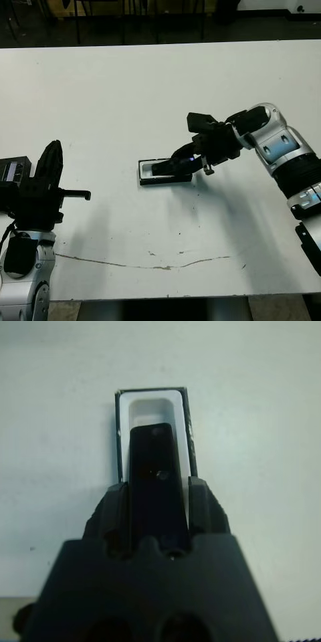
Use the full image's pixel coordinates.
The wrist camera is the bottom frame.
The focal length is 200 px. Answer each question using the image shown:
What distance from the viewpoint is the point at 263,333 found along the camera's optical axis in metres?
0.190

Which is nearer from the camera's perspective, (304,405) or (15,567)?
(15,567)

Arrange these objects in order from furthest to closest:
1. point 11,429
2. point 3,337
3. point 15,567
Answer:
point 3,337, point 11,429, point 15,567

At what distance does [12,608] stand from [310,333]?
13.05 inches

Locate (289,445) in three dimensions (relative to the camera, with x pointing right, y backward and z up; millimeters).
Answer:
(102, -162, 28)

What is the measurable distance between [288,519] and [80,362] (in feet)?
0.665

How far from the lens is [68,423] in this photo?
0.150 m

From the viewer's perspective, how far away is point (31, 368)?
0.522ft

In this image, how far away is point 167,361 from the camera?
0.566 ft

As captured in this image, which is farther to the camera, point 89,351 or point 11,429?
point 89,351

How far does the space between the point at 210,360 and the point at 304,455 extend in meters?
0.110

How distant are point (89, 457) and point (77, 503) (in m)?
0.035

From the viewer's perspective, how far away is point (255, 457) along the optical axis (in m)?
0.158

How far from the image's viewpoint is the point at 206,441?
158mm

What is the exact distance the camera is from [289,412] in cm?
17.0

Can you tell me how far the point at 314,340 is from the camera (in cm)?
19.3

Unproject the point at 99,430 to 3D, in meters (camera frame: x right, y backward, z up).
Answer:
(-0.046, -0.151, 0.038)
